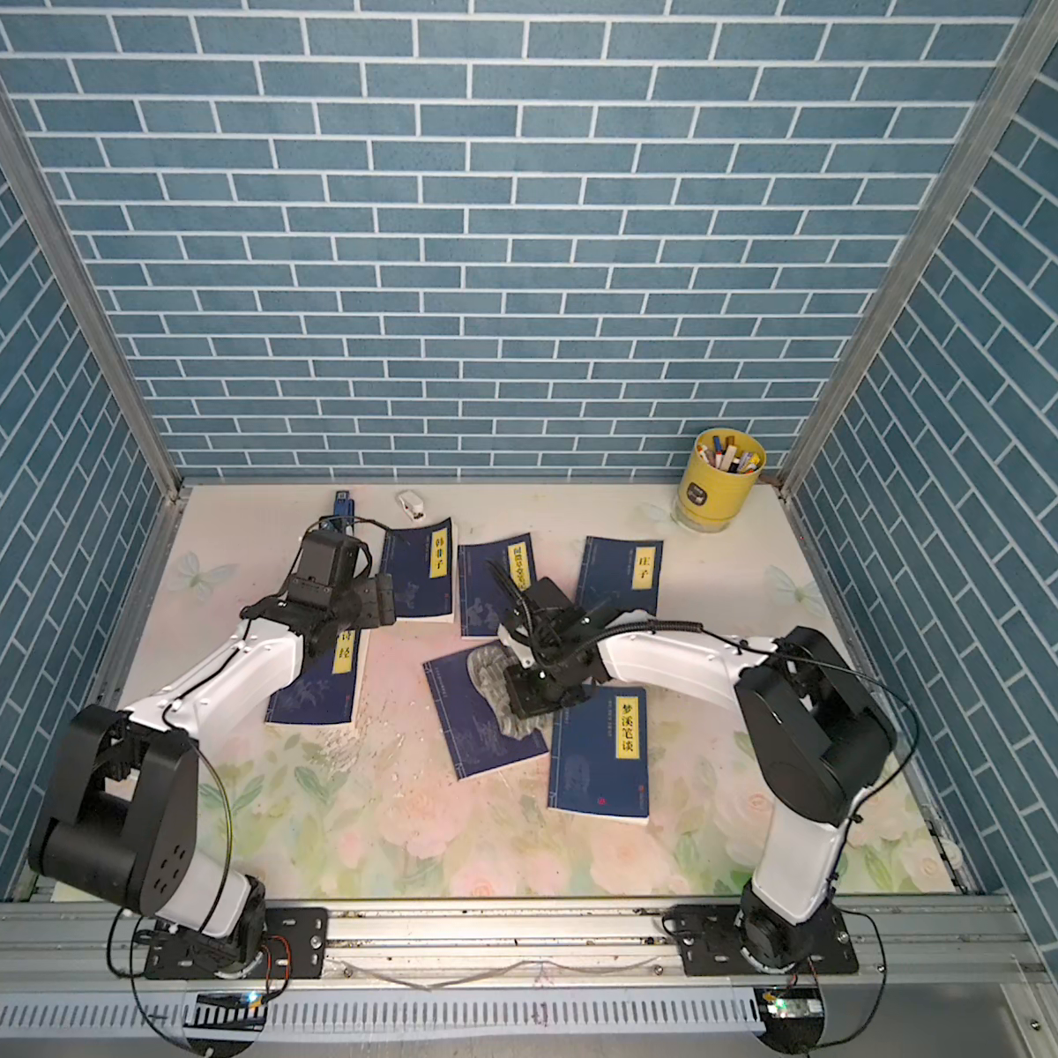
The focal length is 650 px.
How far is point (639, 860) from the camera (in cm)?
81.7
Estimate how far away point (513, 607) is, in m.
0.792
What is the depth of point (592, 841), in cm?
82.8
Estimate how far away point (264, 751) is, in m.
0.905
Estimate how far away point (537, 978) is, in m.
0.735
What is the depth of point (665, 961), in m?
0.743
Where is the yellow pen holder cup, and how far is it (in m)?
(716, 488), 1.087 m
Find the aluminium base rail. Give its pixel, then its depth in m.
(502, 981), 0.729 m
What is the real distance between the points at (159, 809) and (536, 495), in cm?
89.6
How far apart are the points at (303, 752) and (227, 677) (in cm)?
40.7
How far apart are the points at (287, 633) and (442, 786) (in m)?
0.378
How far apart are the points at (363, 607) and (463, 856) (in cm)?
33.9
